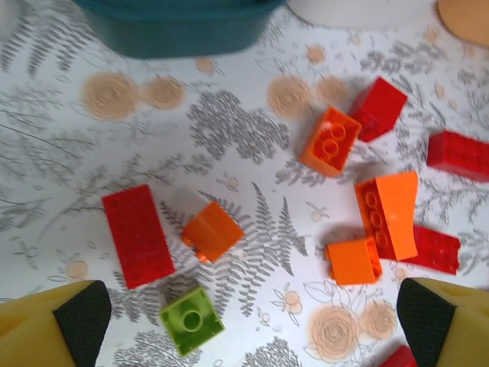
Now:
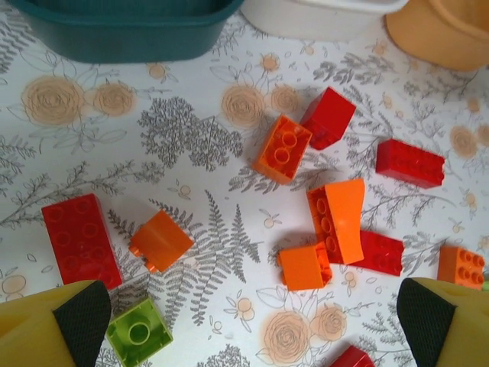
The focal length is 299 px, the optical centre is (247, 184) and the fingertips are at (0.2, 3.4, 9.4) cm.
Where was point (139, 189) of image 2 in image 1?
[189, 180]
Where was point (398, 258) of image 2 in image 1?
[454, 256]
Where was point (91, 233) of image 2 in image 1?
[146, 223]
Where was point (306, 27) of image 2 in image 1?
[352, 16]
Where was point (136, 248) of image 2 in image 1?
[187, 238]
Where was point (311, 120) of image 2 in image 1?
[360, 111]
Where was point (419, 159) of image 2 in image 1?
[476, 151]
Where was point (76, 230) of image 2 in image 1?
[132, 219]
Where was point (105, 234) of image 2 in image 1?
[158, 224]
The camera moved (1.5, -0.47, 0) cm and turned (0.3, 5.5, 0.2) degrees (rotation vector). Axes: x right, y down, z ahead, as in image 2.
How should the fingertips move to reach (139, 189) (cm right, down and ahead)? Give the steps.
In image 1: (189, 180)
Lens distortion: small
With the camera's turn undone = (189, 180) rotated by (-0.3, -5.5, -0.2) degrees = (159, 182)
Disparity in x = 159 - 139 = 20 px
Pixels from centre = 159 - 247 = -88 px
Depth = (focal length · move right - pixels from centre · move ahead) / disparity = (299 · 1.5 - (-88) · 0) / 20 = (448.5 - 0) / 20 = 448.5 / 20 = 22.4 cm
Right of the camera = (x - centre x) · depth / focal length = (139 - 247) · 22.4 / 299 = -8.1 cm
Down from the camera = (y - centre y) · depth / focal length = (189 - 184) · 22.4 / 299 = 0.4 cm
Offset = (right, down, depth) - fingertips = (-8.1, 0.4, 22.4) - (0.2, 3.4, 9.4) = (-8.3, -3.0, 13.0) cm
Is that point where the fingertips would close? no
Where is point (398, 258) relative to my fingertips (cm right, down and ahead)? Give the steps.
In image 1: (454, 256)
Lens distortion: small
With the camera's turn undone = (454, 256) rotated by (-0.3, -5.5, -0.2) degrees = (415, 253)
Disparity in x = 415 - 398 = 17 px
Pixels from centre = 415 - 247 = 168 px
Depth = (focal length · move right - pixels from centre · move ahead) / disparity = (299 · 1.5 - 168 · 0) / 17 = (448.5 - 0) / 17 = 448.5 / 17 = 26.4 cm
Right of the camera ≈ 13.5 cm
Down from the camera ≈ 6.7 cm
Offset = (right, down, depth) - fingertips = (13.5, 6.7, 26.4) - (0.2, 3.4, 9.4) = (13.3, 3.3, 17.0) cm
Is that point where the fingertips would close? no
